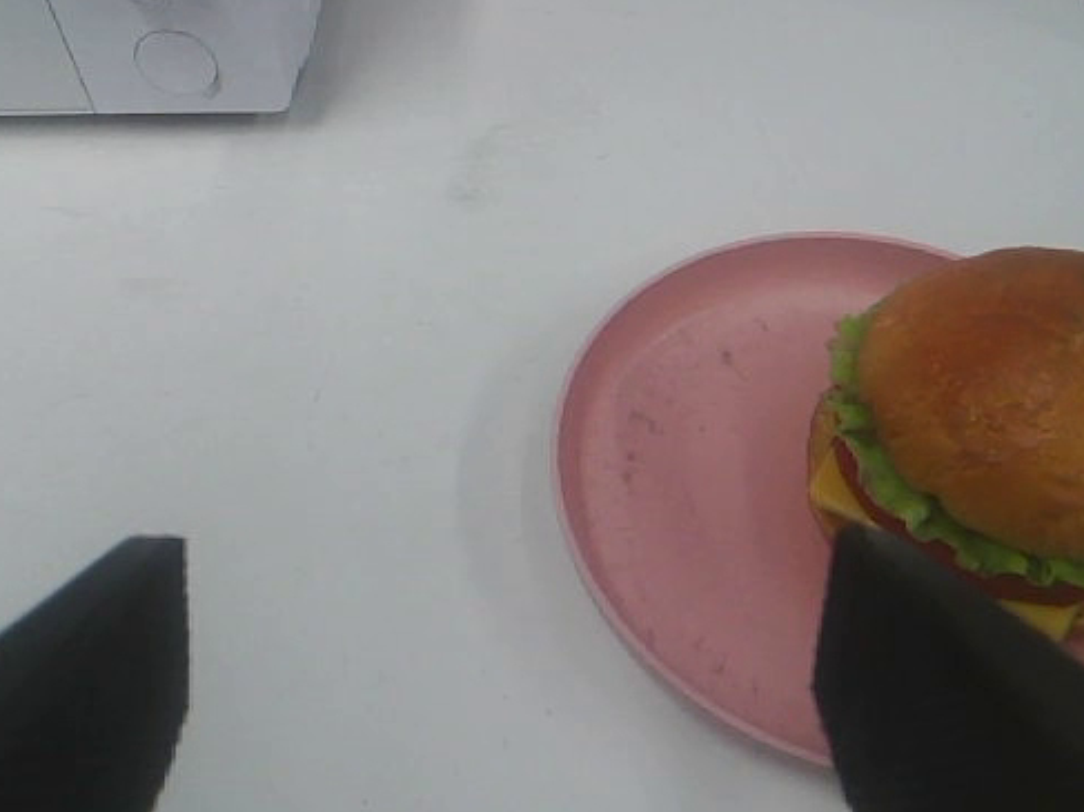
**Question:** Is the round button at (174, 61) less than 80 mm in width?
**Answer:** Yes

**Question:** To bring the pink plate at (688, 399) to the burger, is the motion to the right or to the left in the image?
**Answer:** Right

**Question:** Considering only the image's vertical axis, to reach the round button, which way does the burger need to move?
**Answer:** Up

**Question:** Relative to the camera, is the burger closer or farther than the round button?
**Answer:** Closer

